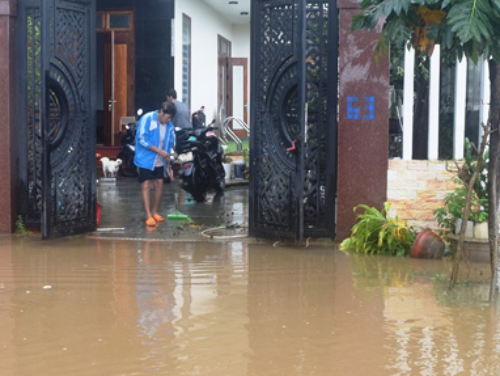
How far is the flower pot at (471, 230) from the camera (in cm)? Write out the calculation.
Edges: (454, 228), (488, 232)
True size ≈ 33.0 cm
Size in pixels = √((488 - 454)² + (232 - 228)²) = 34 px
Focal length ≈ 890 px
Depth = focal length × true size / size in pixels = 890 × 33.0 / 34 = 863.8 cm
